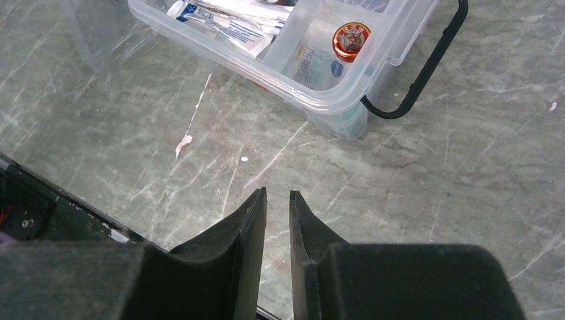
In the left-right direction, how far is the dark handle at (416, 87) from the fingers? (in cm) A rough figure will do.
Right: 10 cm.
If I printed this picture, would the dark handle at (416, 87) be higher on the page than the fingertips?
Yes.
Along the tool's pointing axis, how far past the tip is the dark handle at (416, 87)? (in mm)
Around 95 mm.
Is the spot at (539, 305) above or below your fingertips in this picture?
Below.
